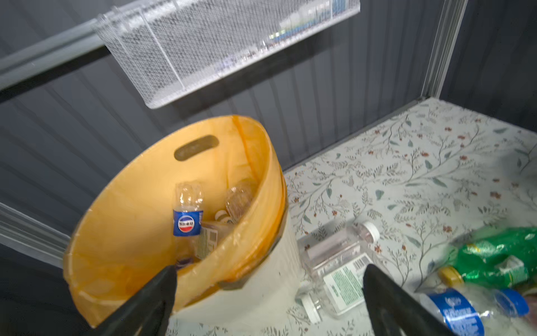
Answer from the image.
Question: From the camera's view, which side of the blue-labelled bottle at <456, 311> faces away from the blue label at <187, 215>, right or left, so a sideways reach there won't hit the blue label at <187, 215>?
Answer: right

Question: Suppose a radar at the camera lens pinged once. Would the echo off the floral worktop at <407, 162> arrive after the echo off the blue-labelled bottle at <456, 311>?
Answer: yes

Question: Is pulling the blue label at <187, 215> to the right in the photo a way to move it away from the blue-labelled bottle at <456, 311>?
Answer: no

